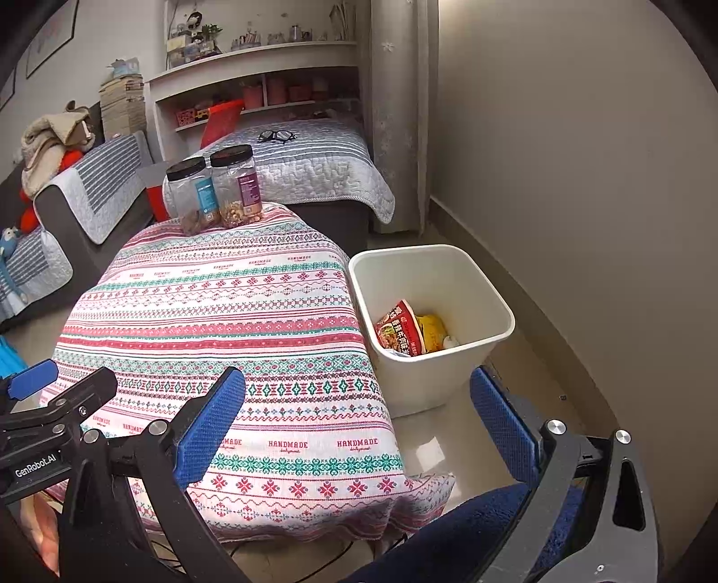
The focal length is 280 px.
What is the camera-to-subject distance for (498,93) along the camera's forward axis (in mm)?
537

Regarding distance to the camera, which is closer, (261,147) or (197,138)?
(261,147)

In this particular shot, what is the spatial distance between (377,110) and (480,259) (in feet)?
1.81

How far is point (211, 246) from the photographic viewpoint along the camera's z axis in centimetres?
47.9

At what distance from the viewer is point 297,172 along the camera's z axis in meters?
0.58

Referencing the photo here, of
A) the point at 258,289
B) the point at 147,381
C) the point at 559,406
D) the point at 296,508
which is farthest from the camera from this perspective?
the point at 559,406

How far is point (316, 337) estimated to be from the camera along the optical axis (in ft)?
1.14

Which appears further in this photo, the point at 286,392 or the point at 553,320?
the point at 553,320

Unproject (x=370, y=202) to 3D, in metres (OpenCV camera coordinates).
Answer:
(0.025, -0.201, 0.587)

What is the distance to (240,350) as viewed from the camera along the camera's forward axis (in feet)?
1.08

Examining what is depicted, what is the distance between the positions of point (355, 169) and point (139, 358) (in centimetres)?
56.7

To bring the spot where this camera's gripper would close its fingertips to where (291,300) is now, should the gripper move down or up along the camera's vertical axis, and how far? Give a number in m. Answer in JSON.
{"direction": "up", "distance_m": 0.026}

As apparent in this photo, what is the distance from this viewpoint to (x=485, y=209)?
0.76 metres

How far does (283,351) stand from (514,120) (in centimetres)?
75.0

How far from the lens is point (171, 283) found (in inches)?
16.49

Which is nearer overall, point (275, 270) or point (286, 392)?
point (286, 392)

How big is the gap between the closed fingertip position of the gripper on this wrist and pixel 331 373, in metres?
0.19

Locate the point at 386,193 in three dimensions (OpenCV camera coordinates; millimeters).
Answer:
(68, -249, 662)

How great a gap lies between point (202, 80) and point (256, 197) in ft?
2.60

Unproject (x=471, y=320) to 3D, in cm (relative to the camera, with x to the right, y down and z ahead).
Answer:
(20.6, 5.1, 47.8)

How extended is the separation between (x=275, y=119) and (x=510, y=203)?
1224 mm

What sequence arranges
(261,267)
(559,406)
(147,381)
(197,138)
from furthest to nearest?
(197,138)
(559,406)
(261,267)
(147,381)

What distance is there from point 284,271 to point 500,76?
75.0 centimetres

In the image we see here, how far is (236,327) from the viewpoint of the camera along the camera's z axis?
1.165 ft

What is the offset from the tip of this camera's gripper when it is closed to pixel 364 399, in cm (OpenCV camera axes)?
(0.4, 7.8, 15.4)

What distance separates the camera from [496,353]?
2.040 feet

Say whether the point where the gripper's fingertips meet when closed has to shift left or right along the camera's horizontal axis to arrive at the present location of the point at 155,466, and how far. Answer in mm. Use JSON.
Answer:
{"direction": "left", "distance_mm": 56}
